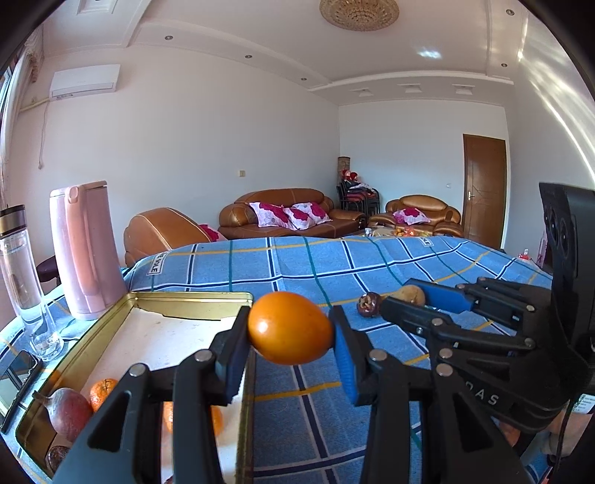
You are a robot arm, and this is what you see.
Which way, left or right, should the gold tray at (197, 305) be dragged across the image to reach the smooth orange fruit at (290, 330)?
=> right
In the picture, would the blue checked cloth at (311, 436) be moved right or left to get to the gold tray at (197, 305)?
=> left
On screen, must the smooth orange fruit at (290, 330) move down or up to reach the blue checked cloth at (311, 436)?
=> down
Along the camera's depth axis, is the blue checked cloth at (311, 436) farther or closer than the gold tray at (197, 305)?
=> closer
